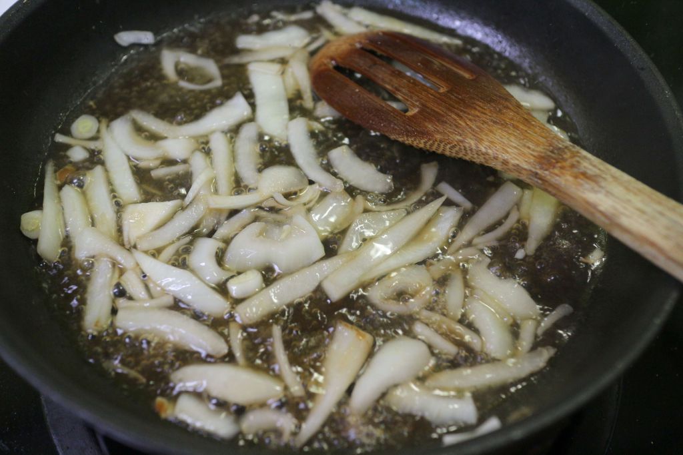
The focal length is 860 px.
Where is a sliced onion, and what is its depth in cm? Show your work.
Location: (491, 371)
Edges: (425, 384), (555, 352)
Span in pixels = √((555 - 425)² + (384 - 352)²) = 134 px
Physical span ≈ 5.2 cm
Depth = focal length · physical span / span in pixels = 860 · 5.2 / 134 = 33.4 cm
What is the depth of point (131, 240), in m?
0.368
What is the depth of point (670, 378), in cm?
37.6
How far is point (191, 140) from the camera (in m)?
0.405
